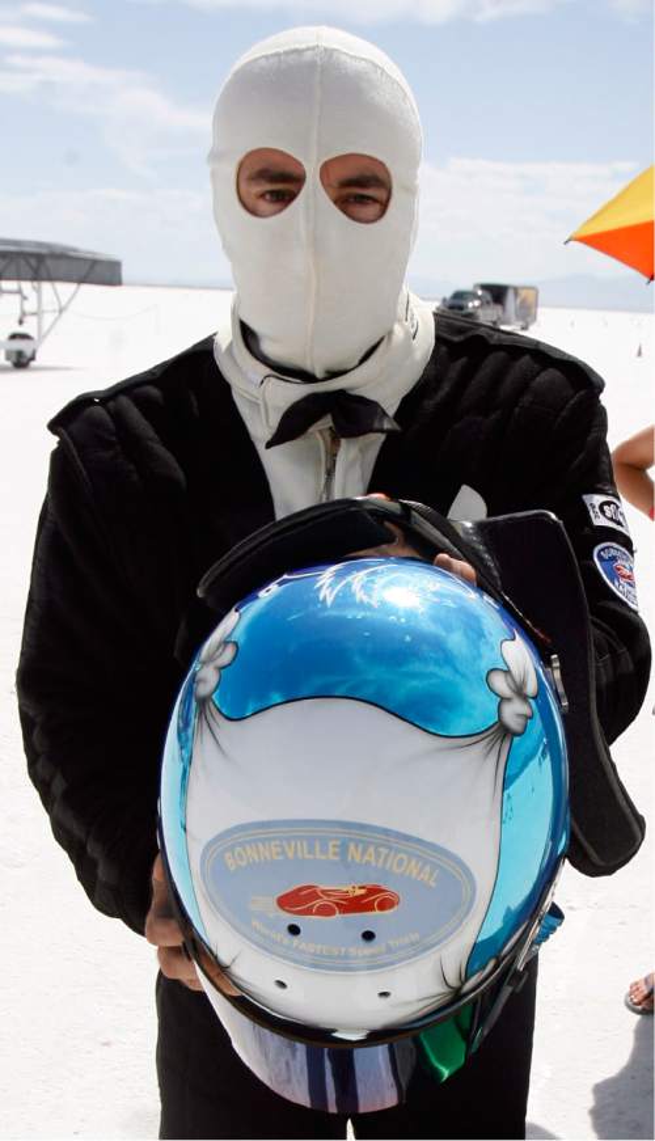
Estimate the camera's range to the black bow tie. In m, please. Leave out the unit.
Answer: 1.30
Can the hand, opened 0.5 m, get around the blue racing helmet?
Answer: yes
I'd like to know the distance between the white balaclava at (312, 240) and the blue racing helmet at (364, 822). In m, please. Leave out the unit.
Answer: 0.47
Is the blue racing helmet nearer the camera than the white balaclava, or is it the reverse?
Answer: blue racing helmet
